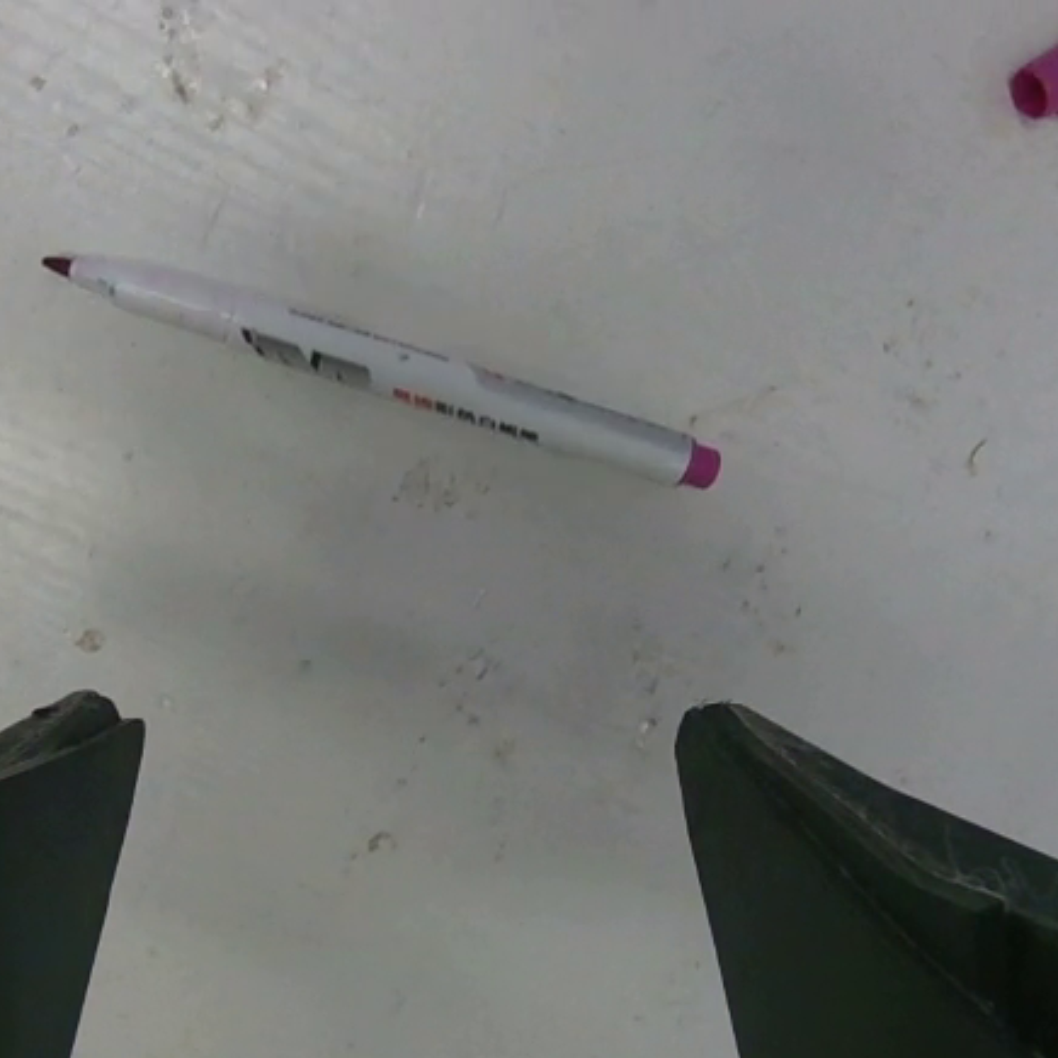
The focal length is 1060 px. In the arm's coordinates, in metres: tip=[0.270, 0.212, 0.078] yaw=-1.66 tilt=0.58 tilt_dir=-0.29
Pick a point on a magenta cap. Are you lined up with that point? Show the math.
Magenta cap: at (1049, 74)
Going straight down, the gripper lands at: (363, 566)
Offset right in the picture ≈ 0.132 m
Offset up in the picture ≈ 0.095 m
Picture right, in the arm's axes = (cos(yaw), sin(yaw)) = (cos(-1.66), sin(-1.66)) = (-0.089, -0.996)
Picture up, in the arm's axes = (-sin(yaw), cos(yaw)) = (0.996, -0.089)
Move = offset right × picture right + offset up × picture up = 0.132 × (-0.089, -0.996) + 0.095 × (0.996, -0.089) = (0.083, -0.140) m
New position = tip + move = (0.270, 0.212) + (0.083, -0.140) = (0.353, 0.072) m
Distance to move = √(0.083² + (-0.140)²) = 0.163 m
Lined up (within 0.02 m)? 0.163 ≥ 0.02, so no
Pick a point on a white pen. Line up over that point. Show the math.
White pen: at (214, 309)
Going straight down, the gripper lands at: (363, 566)
Offset right in the picture ≈ -0.027 m
Offset up in the picture ≈ 0.051 m
Picture right, in the arm's axes = (cos(yaw), sin(yaw)) = (cos(-1.66), sin(-1.66)) = (-0.089, -0.996)
Picture up, in the arm's axes = (-sin(yaw), cos(yaw)) = (0.996, -0.089)
Move = offset right × picture right + offset up × picture up = -0.027 × (-0.089, -0.996) + 0.051 × (0.996, -0.089) = (0.053, 0.022) m
New position = tip + move = (0.270, 0.212) + (0.053, 0.022) = (0.323, 0.234) m
Distance to move = √(0.053² + 0.022²) = 0.057 m
Lined up to begin with (within 0.02 m)? 0.057 ≥ 0.02, so no
